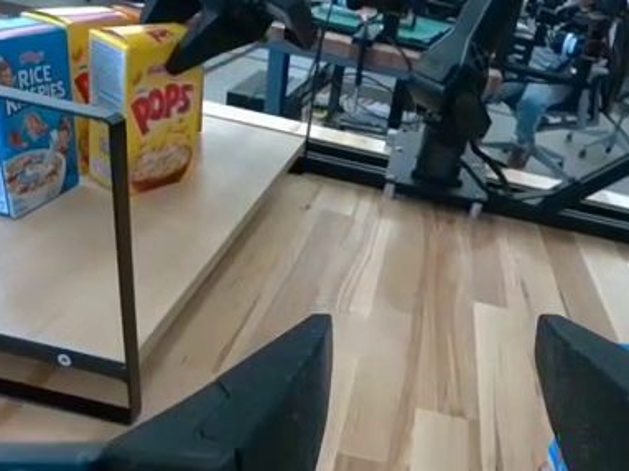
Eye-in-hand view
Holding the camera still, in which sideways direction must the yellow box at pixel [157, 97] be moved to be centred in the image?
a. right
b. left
a
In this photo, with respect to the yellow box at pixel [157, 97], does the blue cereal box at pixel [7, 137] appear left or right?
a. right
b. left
b
